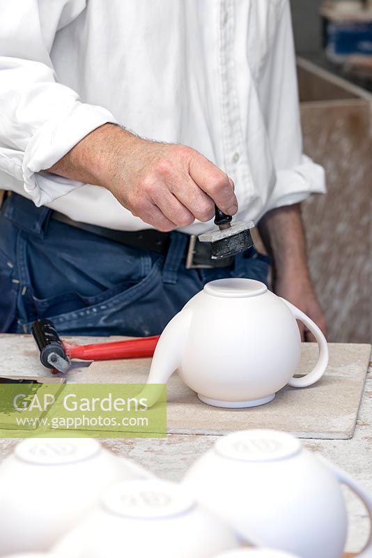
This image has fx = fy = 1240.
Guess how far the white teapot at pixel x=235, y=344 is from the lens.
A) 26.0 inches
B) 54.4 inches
B
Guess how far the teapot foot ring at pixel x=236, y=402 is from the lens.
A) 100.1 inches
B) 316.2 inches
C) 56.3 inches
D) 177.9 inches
C
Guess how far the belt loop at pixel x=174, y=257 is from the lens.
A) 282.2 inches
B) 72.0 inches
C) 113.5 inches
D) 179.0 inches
B
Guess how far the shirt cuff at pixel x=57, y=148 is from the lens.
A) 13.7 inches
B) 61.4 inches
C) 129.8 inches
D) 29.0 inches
B
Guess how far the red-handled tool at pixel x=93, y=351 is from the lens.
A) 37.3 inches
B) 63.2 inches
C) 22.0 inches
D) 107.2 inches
B
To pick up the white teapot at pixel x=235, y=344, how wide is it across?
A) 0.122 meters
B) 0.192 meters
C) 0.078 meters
B
